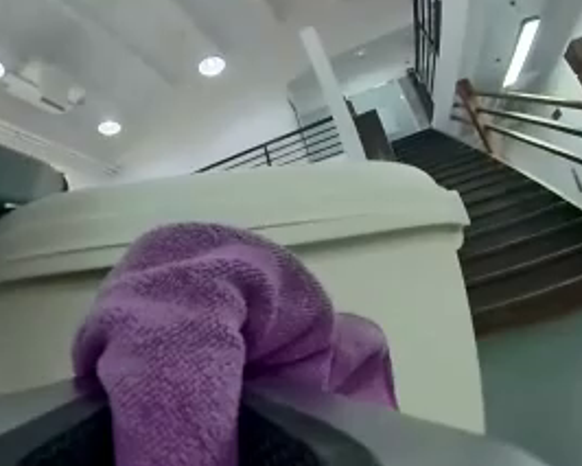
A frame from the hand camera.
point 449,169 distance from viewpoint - 12.1 feet
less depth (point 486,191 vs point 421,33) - point 486,191
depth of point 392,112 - 25.2 feet
